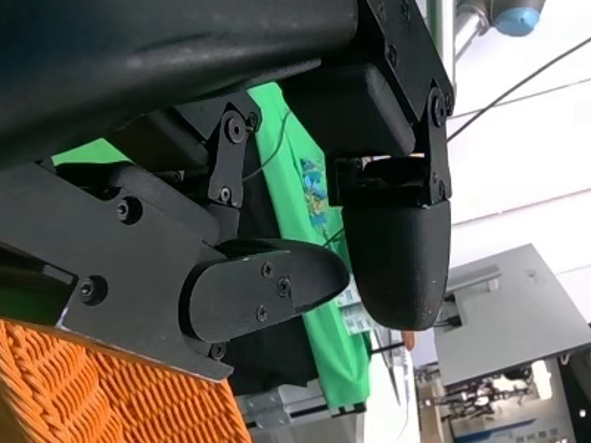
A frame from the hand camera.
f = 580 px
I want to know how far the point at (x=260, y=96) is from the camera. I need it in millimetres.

It's about 862 millimetres away.

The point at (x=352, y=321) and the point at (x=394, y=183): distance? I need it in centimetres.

90.1 centimetres or so.

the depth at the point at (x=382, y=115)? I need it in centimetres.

11.8 centimetres or so.

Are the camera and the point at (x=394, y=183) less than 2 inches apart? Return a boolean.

False

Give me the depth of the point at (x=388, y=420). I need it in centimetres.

That's 126.7 centimetres.

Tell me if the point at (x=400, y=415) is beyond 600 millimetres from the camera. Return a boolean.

True

